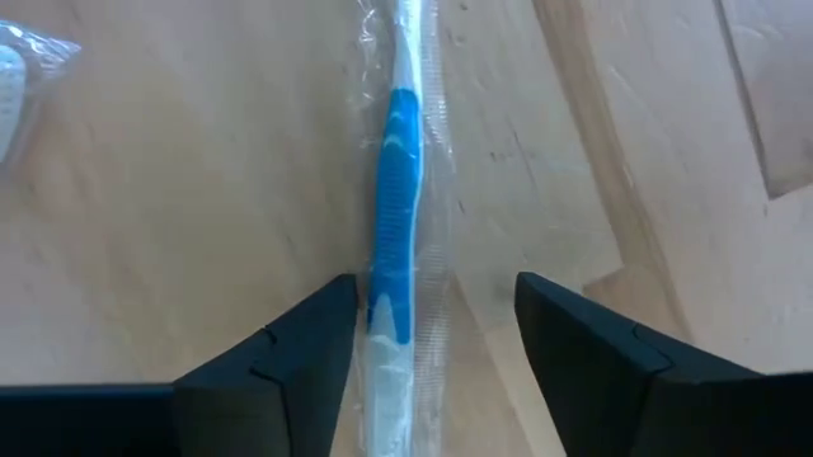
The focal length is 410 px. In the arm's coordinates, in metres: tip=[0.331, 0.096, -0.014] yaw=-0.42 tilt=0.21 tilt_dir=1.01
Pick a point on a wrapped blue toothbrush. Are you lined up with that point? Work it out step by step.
Wrapped blue toothbrush: at (395, 229)
Going straight down, the gripper lands at: (444, 294)
Gap right in the image ≈ -0.013 m
Gap up in the image ≈ 0.019 m
Image right, in the arm's axes = (cos(yaw), sin(yaw)) = (cos(-0.42), sin(-0.42)) = (0.913, -0.408)
Image up, in the arm's axes = (-sin(yaw), cos(yaw)) = (0.408, 0.913)
Move = gap right · image right + gap up · image up = -0.013 · (0.913, -0.408) + 0.019 · (0.408, 0.913) = (-0.004, 0.023) m
Target = tip + move = (0.331, 0.096) + (-0.004, 0.023) = (0.327, 0.119) m
Distance to move = √((-0.004)² + 0.023²) = 0.023 m
Lined up (within 0.02 m)? 0.023 ≥ 0.02, so no
